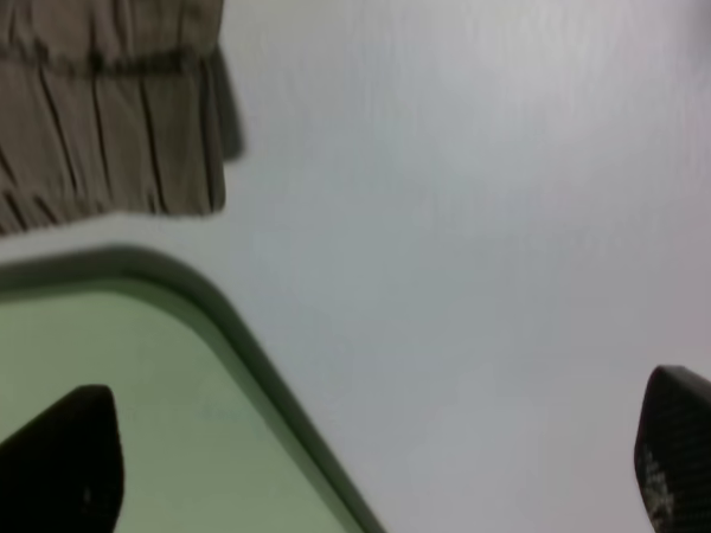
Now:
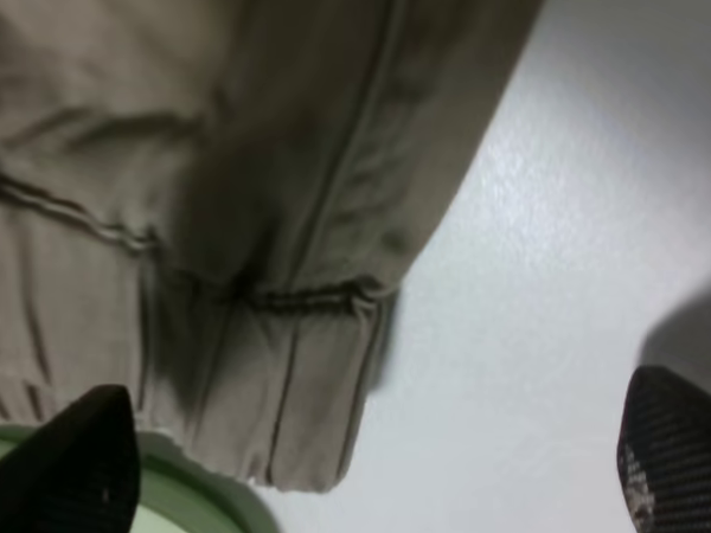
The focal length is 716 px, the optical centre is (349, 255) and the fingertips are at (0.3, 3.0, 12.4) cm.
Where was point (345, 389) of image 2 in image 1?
[192, 130]
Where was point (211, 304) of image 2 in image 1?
[82, 80]
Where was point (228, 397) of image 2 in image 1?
[117, 150]
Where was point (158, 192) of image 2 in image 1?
[30, 6]
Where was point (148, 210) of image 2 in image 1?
[29, 23]
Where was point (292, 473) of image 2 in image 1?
[178, 201]
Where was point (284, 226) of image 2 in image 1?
[97, 4]
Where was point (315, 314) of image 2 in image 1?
[153, 74]
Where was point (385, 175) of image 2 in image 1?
out of view
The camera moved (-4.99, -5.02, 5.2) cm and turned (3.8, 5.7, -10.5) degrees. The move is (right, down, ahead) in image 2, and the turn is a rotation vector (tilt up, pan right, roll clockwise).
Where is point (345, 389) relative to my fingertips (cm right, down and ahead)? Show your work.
Same point in image 1: (192, 130)
Lens distortion: small
Without the rotation = (192, 130) rotated by (-3.8, -5.7, 10.5) degrees = (140, 142)
Shift in y = 142 - 389 = -247 px
Pixels from centre = 142 - 255 = -113 px
Depth = (focal length * move down - pixels from centre * move ahead) / shift = (716 * (-5.02) - (-113) * 5.2) / (-247) = (-3594.32 - (-587.6)) / (-247) = -3006.72 / (-247) = 12.2 cm
Right of the camera = (x - centre x) * depth / focal length = (345 - 349) * 12.2 / 716 = -0.1 cm
Down from the camera = (y - centre y) * depth / focal length = (389 - 255) * 12.2 / 716 = 2.3 cm
From the fingertips = (right, down, depth) - fingertips = (-0.1, 2.3, 12.2) - (0.3, 3.0, 12.4) = (-0.4, -0.7, -0.2) cm
Would the fingertips close on that exact spot? yes
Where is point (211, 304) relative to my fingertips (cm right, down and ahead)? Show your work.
Same point in image 1: (82, 80)
Lens distortion: small
Without the rotation = (82, 80) rotated by (-3.8, -5.7, 10.5) degrees = (37, 70)
Shift in y = 70 - 304 = -234 px
Pixels from centre = 70 - 255 = -185 px
Depth = (focal length * move down - pixels from centre * move ahead) / shift = (716 * (-5.02) - (-185) * 5.2) / (-234) = (-3594.32 - (-962)) / (-234) = -2632.32 / (-234) = 11.2 cm
Right of the camera = (x - centre x) * depth / focal length = (211 - 349) * 11.2 / 716 = -2.2 cm
Down from the camera = (y - centre y) * depth / focal length = (304 - 255) * 11.2 / 716 = 0.8 cm
From the fingertips = (right, down, depth) - fingertips = (-2.2, 0.8, 11.2) - (0.3, 3.0, 12.4) = (-2.5, -2.2, -1.2) cm
Would the fingertips close on that exact spot? no
